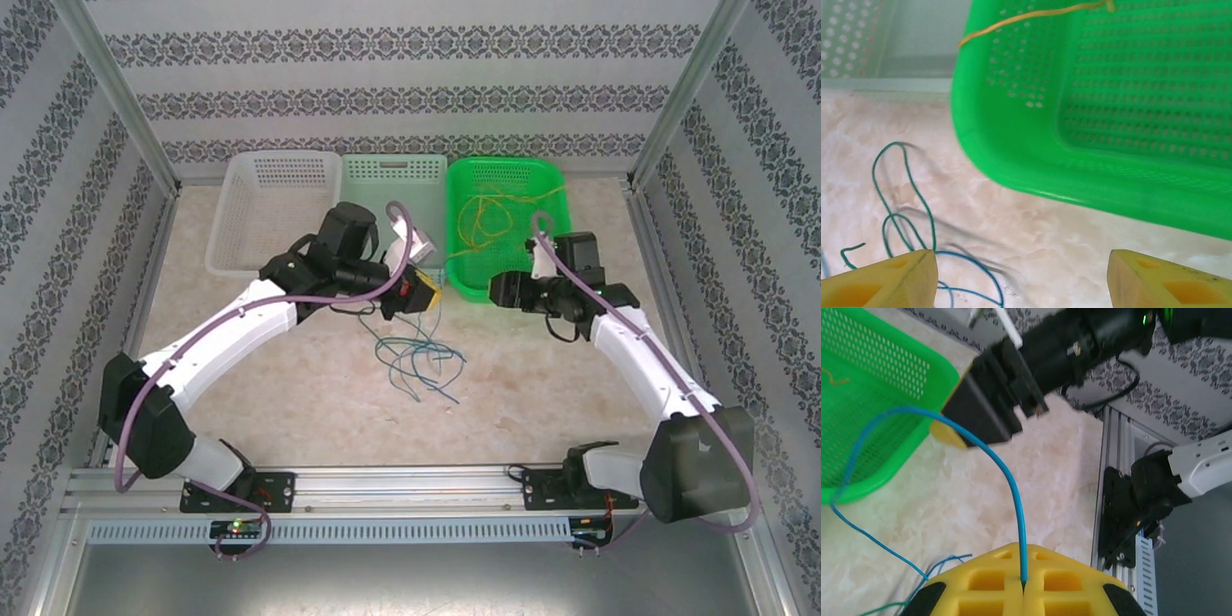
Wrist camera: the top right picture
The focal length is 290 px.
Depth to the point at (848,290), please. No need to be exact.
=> 7 cm.
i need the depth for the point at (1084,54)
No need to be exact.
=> 26 cm.
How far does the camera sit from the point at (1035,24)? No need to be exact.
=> 23 cm.
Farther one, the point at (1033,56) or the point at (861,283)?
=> The point at (1033,56).
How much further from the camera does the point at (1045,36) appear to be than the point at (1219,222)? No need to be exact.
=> 13 cm.
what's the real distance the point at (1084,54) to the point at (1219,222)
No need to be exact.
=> 18 cm.
